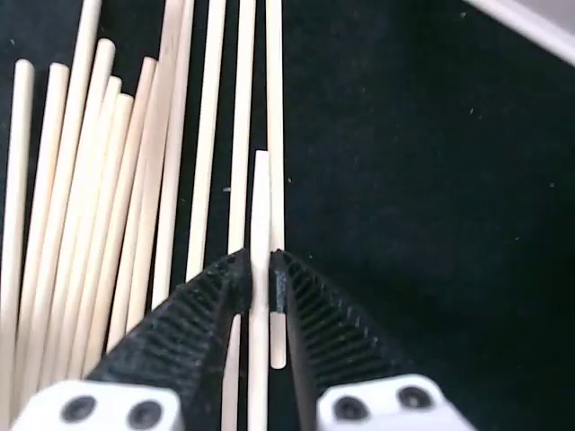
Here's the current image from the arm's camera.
### Quick one: depth of the point at (28, 241) (inches)? Digits only.
6.2

### Depth of the point at (302, 91) from the viewer (inches)? Digits only.
5.8

### Tell me the distance from the viewpoint to the point at (487, 93). [inches] Digits only.
5.6

### Let me check the distance from the point at (28, 241) to the point at (514, 119). [inches] Digits only.
7.2

### From where this photo was taken, how far away is the point at (416, 180) (inches)? Digits only.
5.7

### Say the depth of the point at (514, 119). [inches] Digits only.
5.5

